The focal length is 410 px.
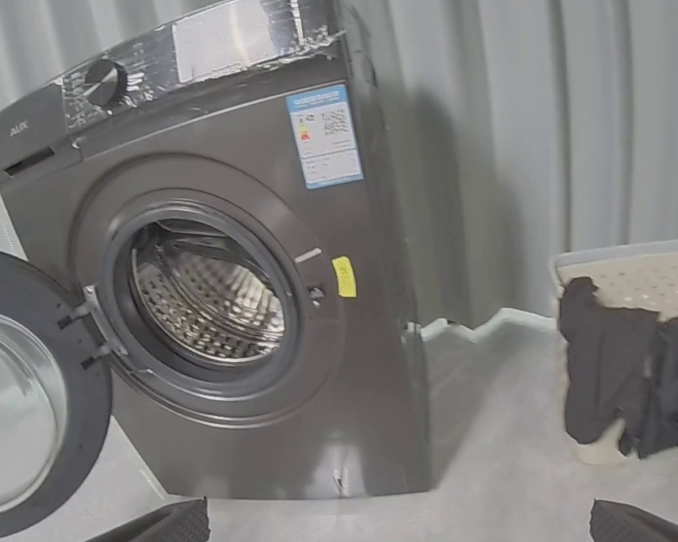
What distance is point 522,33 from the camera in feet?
2.745

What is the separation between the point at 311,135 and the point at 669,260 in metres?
0.739

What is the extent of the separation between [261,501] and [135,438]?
0.290 metres

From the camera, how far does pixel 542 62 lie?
2.741ft

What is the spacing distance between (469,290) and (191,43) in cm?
89.9

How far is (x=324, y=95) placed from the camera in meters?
0.448

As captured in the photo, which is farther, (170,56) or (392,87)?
(392,87)

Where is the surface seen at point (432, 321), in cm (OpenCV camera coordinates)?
(27.2, 14.6, 118.3)

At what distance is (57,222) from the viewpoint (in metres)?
0.581

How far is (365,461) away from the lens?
67.5 cm

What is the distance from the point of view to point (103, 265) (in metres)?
0.605

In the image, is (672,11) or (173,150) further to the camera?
(672,11)

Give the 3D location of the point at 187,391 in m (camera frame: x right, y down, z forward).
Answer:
(-0.262, 0.201, 0.676)

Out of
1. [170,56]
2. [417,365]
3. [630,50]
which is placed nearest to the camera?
[170,56]

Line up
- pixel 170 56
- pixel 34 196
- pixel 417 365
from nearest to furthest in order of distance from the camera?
pixel 170 56, pixel 34 196, pixel 417 365

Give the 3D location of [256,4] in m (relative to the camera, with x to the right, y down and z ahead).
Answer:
(-0.097, -0.297, 0.419)

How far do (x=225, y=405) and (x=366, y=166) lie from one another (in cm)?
45.7

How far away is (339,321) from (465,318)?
2.257 feet

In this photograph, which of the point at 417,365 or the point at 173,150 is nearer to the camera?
the point at 173,150

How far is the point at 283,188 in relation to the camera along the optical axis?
50.0 centimetres

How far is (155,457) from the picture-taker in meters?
0.778

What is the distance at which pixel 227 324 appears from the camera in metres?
0.880

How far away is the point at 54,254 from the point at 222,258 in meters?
0.346
